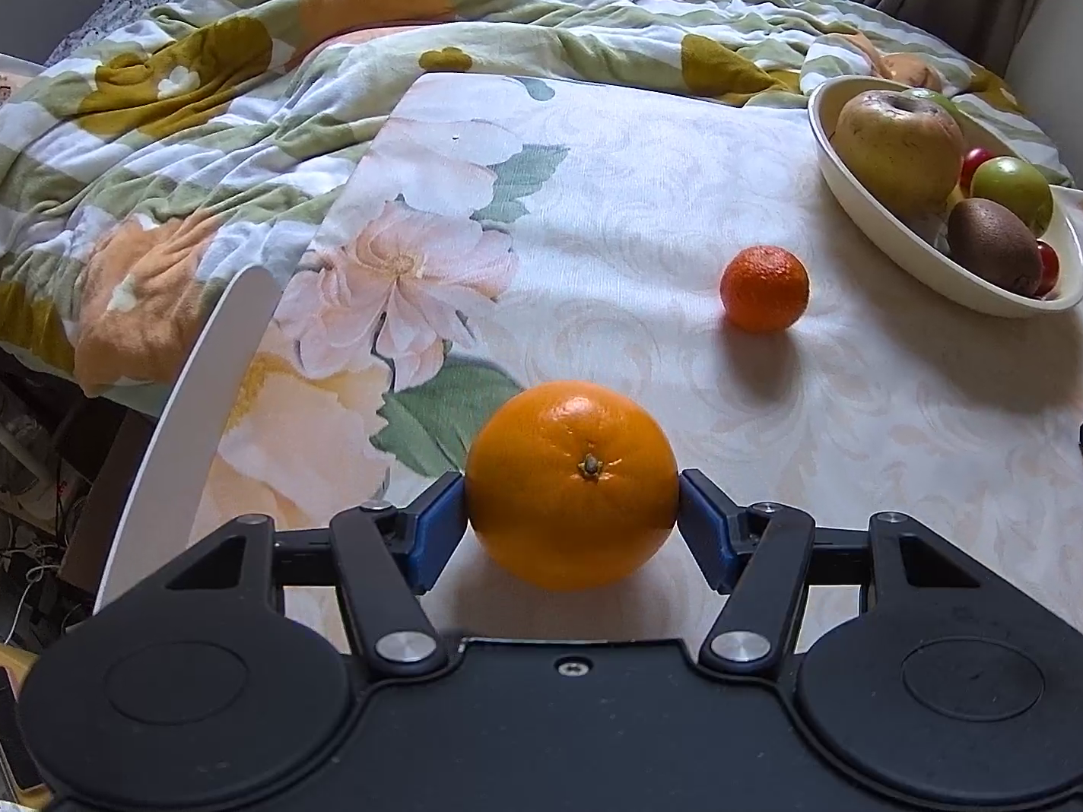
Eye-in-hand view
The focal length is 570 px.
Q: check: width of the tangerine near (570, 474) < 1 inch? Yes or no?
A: no
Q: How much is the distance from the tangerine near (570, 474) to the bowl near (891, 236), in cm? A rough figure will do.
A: 20 centimetres
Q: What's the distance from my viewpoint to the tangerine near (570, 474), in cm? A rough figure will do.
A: 12 centimetres
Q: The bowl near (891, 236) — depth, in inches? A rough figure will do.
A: 9 inches
